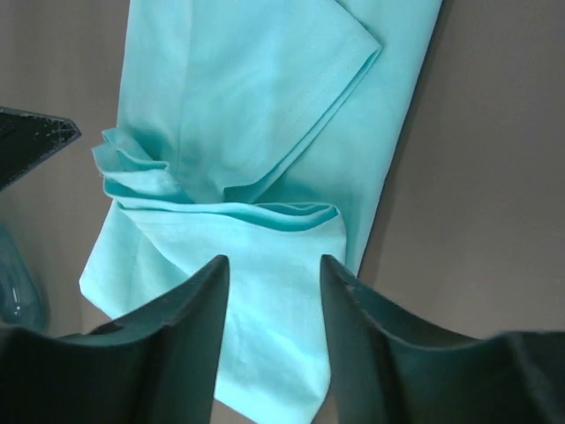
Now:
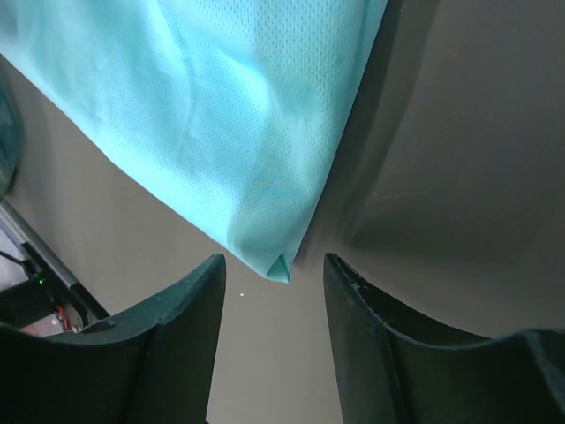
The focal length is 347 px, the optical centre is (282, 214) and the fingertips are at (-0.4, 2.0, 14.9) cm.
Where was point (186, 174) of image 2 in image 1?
[241, 386]
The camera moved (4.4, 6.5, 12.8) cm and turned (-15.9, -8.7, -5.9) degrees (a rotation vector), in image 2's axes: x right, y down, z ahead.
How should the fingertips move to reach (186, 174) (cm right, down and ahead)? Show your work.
Same point in image 1: (241, 386)
Lens distortion: small
Corrected for the turn = (241, 386) rotated by (15.9, 8.7, 5.9) degrees = (284, 275)
Disparity in y = 275 - 174 = 101 px
Pixels from centre = 275 - 214 = 61 px
Depth = (focal length * move down - pixels from centre * move ahead) / disparity = (347 * 6.5 - 61 * 12.8) / 101 = (2255.5 - 780.8) / 101 = 1474.7 / 101 = 14.6 cm
Right of the camera = (x - centre x) * depth / focal length = (186 - 282) * 14.6 / 347 = -4.0 cm
Down from the camera = (y - centre y) * depth / focal length = (174 - 214) * 14.6 / 347 = -1.7 cm
Offset = (right, down, depth) - fingertips = (-4.0, -1.7, 14.6) - (-0.4, 2.0, 14.9) = (-3.6, -3.7, -0.3) cm
If I closed now, would that point be between the fingertips? no
